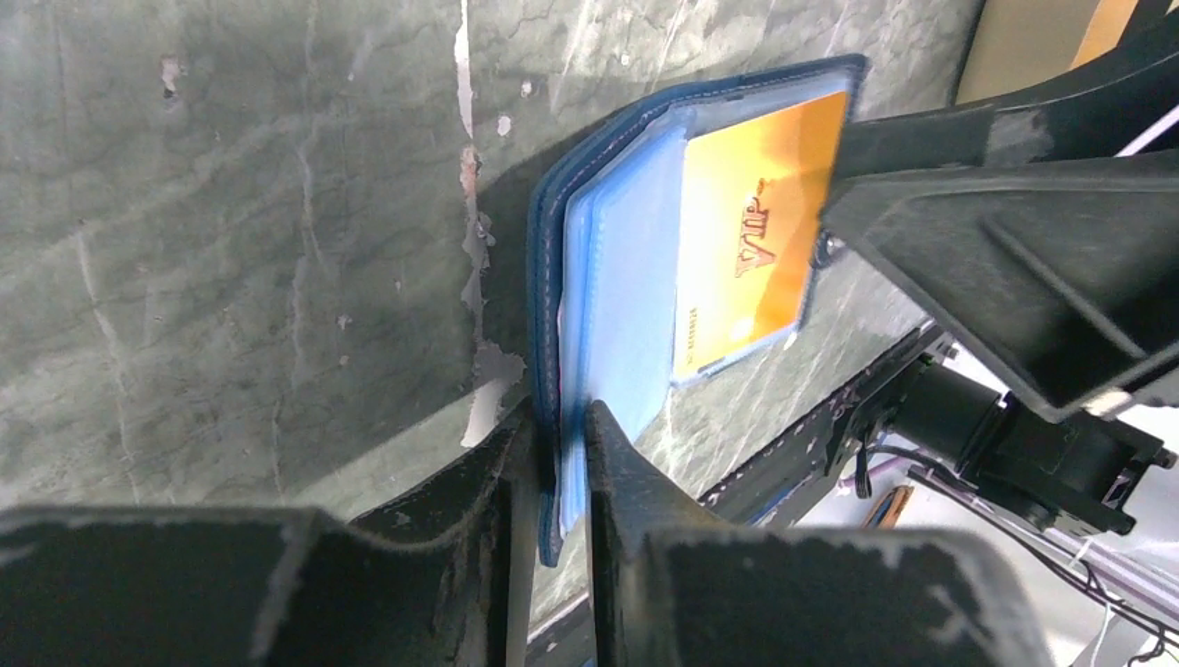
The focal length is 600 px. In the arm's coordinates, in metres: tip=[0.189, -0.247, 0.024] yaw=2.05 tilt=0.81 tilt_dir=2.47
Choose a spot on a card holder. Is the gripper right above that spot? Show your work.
Card holder: pixel (613, 320)
Going straight down, the gripper lands at: (512, 370)
Gap right in the image ≈ 0.009 m
Gap up in the image ≈ 0.026 m
Image right, in the arm's axes = (cos(yaw), sin(yaw)) = (cos(2.05), sin(2.05)) = (-0.461, 0.887)
Image up, in the arm's axes = (-sin(yaw), cos(yaw)) = (-0.887, -0.461)
Move = gap right · image right + gap up · image up = 0.009 · (-0.461, 0.887) + 0.026 · (-0.887, -0.461) = (-0.027, -0.004) m
Target = tip + move = (0.189, -0.247) + (-0.027, -0.004) = (0.162, -0.251) m
Length of the move = √((-0.027)² + (-0.004)²) = 0.027 m
Lined up (within 0.02 m)? 0.027 ≥ 0.02, so no
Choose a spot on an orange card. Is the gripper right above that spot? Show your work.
Orange card: pixel (743, 236)
Going straight down, the gripper lands at: (512, 370)
Gap right in the image ≈ 0.063 m
Gap up in the image ≈ 0.028 m
Image right, in the arm's axes = (cos(yaw), sin(yaw)) = (cos(2.05), sin(2.05)) = (-0.461, 0.887)
Image up, in the arm's axes = (-sin(yaw), cos(yaw)) = (-0.887, -0.461)
Move = gap right · image right + gap up · image up = 0.063 · (-0.461, 0.887) + 0.028 · (-0.887, -0.461) = (-0.054, 0.043) m
Target = tip + move = (0.189, -0.247) + (-0.054, 0.043) = (0.135, -0.204) m
Length of the move = √((-0.054)² + 0.043²) = 0.069 m
Lined up (within 0.02 m)? 0.069 ≥ 0.02, so no
